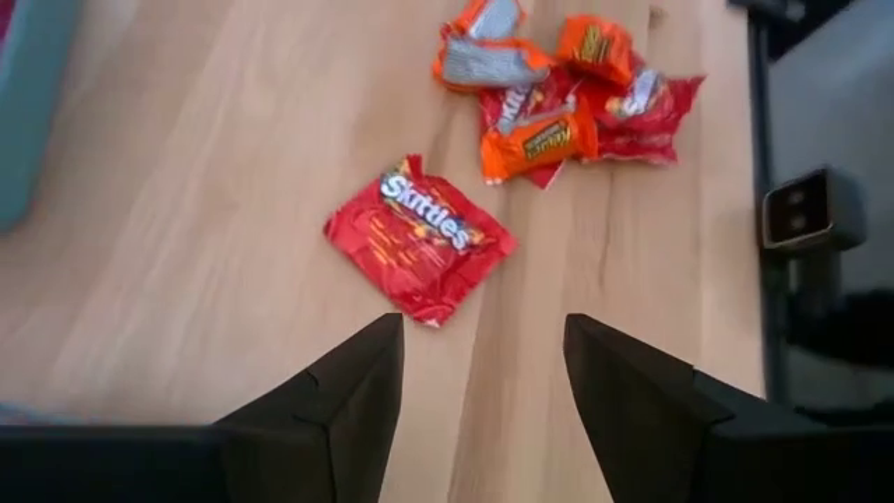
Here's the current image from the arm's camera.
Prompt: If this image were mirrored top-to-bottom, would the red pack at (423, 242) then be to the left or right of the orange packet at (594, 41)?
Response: left

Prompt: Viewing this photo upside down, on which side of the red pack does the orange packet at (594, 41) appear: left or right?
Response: left

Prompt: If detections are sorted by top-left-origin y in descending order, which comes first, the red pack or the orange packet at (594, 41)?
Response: the red pack

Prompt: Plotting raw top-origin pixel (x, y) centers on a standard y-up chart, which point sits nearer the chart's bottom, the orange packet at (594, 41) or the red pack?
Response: the orange packet

